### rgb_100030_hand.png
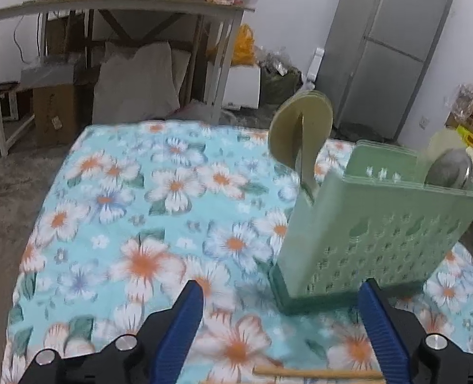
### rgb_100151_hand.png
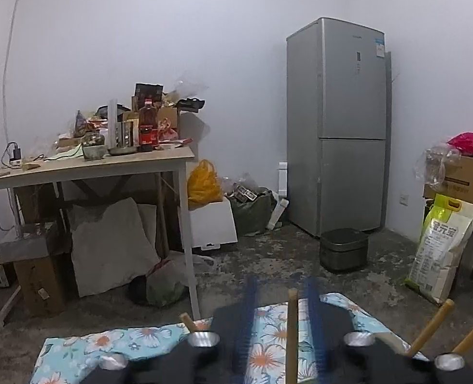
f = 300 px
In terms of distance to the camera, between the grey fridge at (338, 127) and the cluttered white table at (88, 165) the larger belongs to the grey fridge.
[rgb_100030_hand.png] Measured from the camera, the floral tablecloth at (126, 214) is 12 inches away.
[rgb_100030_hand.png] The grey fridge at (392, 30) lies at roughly 65 inches from the camera.
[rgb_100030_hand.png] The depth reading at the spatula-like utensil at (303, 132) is 8 inches.
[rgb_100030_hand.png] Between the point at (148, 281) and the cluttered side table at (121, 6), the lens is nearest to the point at (148, 281).
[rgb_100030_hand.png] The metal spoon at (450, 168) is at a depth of 8 inches.
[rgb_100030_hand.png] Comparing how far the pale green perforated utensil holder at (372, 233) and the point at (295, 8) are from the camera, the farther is the point at (295, 8).
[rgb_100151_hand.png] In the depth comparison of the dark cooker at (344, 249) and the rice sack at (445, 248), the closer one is the rice sack.
